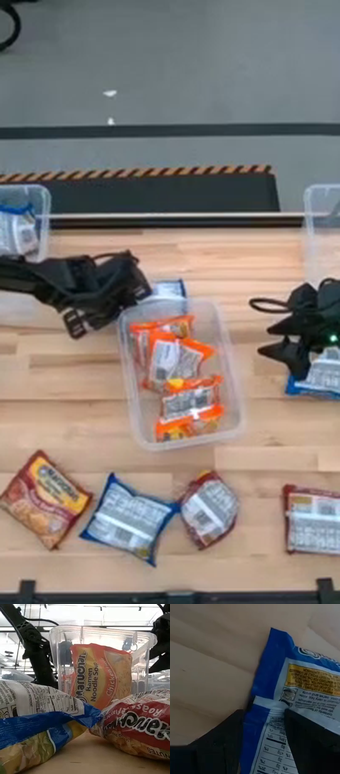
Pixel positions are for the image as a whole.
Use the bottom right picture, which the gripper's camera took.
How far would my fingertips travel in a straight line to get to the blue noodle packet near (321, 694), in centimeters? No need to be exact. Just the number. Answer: 4
